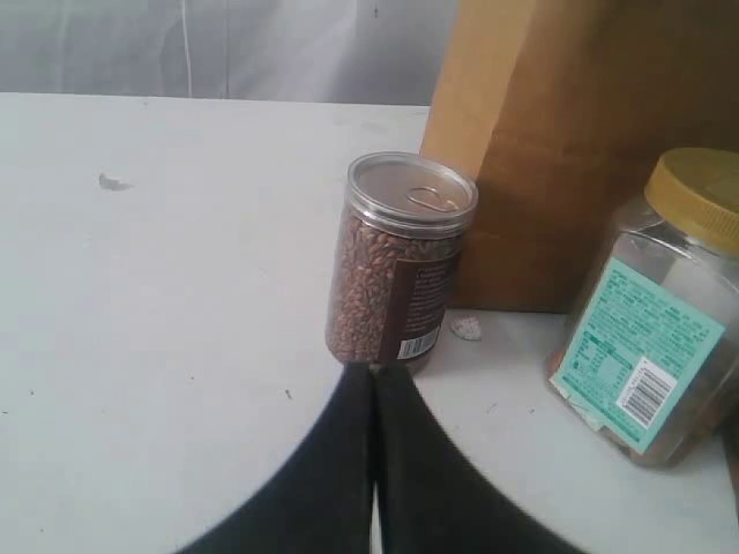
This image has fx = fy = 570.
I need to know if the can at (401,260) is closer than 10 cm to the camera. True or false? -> False.
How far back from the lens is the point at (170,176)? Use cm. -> 51.0
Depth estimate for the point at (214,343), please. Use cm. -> 33.9
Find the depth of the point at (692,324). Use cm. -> 26.2
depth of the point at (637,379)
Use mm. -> 290
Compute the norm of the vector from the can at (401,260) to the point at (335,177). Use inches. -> 11.6
